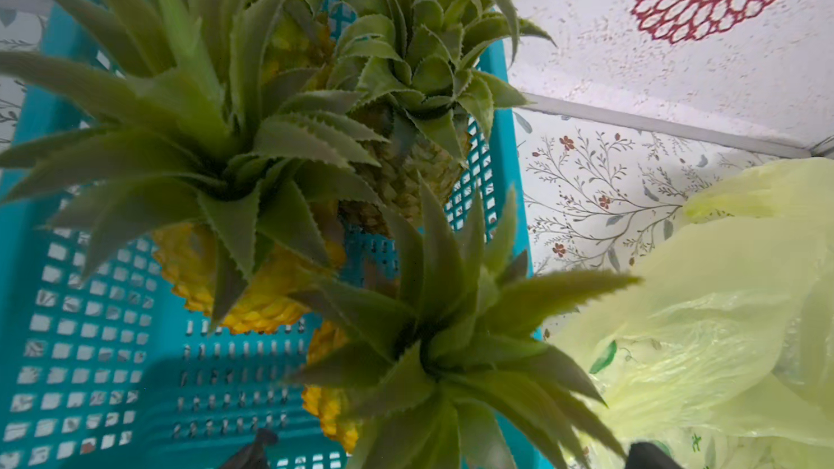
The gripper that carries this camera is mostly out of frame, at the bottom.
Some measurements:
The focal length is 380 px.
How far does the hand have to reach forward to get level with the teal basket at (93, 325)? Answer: 99mm
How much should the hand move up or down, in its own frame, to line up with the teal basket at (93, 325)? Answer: down by 36mm
